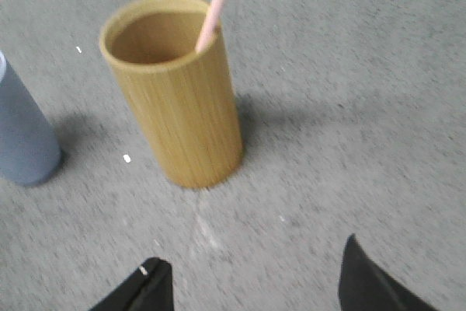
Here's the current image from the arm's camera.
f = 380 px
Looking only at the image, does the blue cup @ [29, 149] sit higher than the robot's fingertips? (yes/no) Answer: Yes.
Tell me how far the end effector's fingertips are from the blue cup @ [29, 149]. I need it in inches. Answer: It measures 11.5in.
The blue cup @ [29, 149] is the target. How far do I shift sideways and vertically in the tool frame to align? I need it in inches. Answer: You'd move 7.5in left and 0.9in down.
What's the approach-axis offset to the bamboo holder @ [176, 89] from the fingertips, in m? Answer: Approx. 0.151m.
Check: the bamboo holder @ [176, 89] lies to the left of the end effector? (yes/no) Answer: yes
